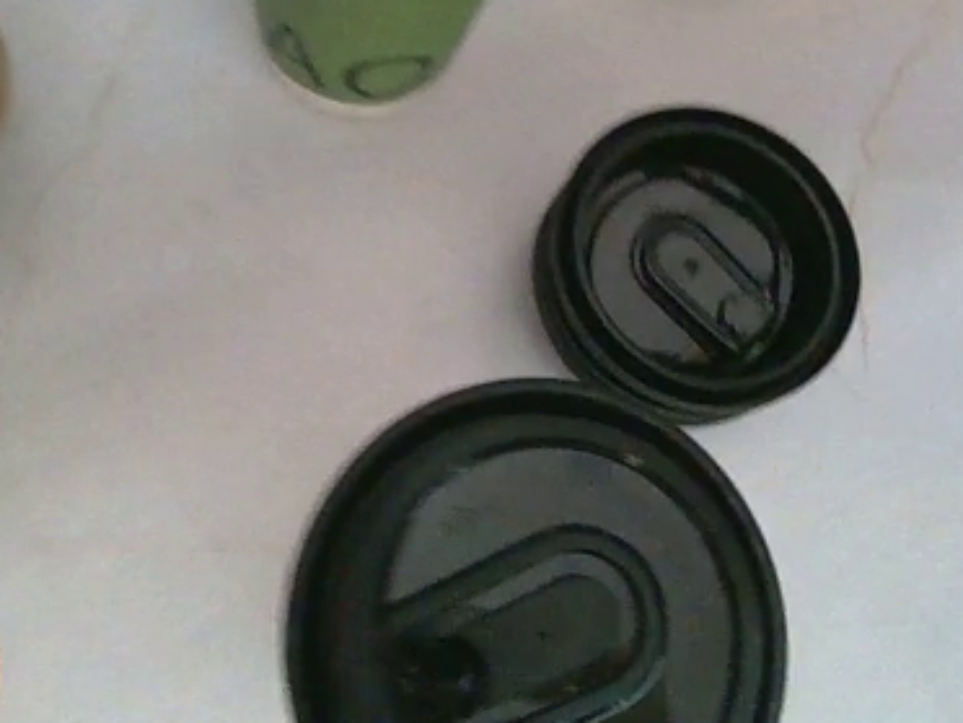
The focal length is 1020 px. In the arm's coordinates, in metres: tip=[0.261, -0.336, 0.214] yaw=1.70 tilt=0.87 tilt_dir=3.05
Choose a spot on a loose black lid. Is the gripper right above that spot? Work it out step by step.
Loose black lid: at (697, 263)
Where the gripper would land: (381, 649)
Error right in the picture ≈ 0.103 m
Error up in the picture ≈ 0.109 m
Picture right, in the arm's axes = (cos(yaw), sin(yaw)) = (cos(1.70), sin(1.70)) = (-0.129, 0.992)
Picture up, in the arm's axes = (-sin(yaw), cos(yaw)) = (-0.992, -0.129)
Move = error right × picture right + error up × picture up = 0.103 × (-0.129, 0.992) + 0.109 × (-0.992, -0.129) = (-0.121, 0.088) m
Goal = tip + move = (0.261, -0.336) + (-0.121, 0.088) = (0.140, -0.248) m
Length of the move = √((-0.121)² + 0.088²) = 0.150 m
Lined up (within 0.02 m)? 0.150 ≥ 0.02, so no
